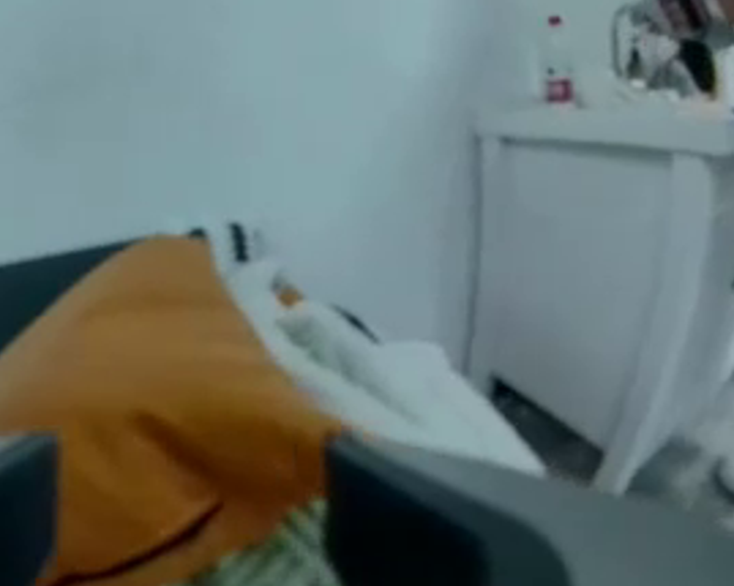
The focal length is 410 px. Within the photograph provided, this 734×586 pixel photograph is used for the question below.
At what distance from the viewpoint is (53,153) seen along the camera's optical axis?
51.5cm

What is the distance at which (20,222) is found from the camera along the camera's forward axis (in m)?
0.518

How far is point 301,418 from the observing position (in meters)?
0.174

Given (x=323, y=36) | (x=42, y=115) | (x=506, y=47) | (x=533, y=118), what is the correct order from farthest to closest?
(x=506, y=47) > (x=533, y=118) > (x=323, y=36) > (x=42, y=115)

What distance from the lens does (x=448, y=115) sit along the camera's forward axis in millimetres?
887

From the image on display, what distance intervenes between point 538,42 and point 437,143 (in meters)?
0.414

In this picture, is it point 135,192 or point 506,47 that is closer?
point 135,192

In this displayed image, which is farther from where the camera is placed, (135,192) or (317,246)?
(317,246)

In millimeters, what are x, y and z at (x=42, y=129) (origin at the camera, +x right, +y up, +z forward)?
(-518, 274, 492)

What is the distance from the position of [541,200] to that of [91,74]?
883 millimetres

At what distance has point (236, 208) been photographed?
2.345 ft

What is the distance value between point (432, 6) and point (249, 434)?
92.5 cm

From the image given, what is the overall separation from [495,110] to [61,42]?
0.908 meters

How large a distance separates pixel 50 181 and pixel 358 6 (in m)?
0.676

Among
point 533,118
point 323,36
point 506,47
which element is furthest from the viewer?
point 506,47

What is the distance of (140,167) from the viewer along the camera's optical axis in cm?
60.3

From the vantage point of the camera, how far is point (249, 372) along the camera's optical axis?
196 mm

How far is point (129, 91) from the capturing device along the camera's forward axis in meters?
0.552

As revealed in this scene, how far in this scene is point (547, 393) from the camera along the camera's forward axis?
3.195 feet

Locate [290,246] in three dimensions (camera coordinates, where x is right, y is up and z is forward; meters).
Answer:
(-0.143, 0.089, 0.794)

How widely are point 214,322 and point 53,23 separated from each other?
0.634 metres

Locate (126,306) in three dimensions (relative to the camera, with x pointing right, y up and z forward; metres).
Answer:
(-0.164, -0.014, 0.254)

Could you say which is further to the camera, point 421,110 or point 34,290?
point 421,110
